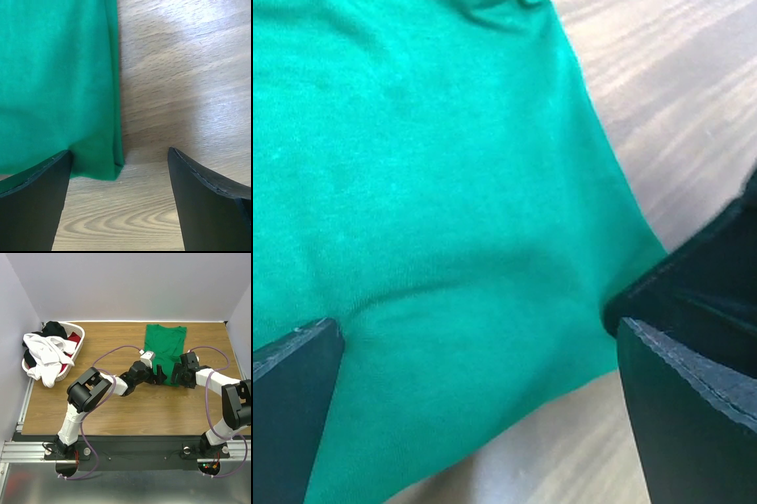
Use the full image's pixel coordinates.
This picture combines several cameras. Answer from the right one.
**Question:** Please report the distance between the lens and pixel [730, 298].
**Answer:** I'd estimate 0.152 m.

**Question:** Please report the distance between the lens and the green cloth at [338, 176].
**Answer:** I'd estimate 0.164 m.

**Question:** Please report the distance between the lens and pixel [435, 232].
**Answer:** I'd estimate 0.175 m.

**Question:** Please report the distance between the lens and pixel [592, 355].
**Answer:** I'd estimate 0.198 m.

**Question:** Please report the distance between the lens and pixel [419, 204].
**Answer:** I'd estimate 0.175 m.

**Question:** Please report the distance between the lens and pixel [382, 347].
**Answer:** I'd estimate 0.158 m.

